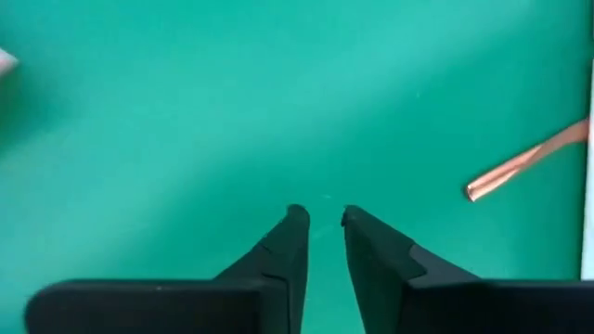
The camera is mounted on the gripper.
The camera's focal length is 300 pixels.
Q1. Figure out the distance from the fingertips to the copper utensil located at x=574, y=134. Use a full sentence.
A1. From the end effector fingertips to the copper utensil located at x=574, y=134 it is 28.9 cm.

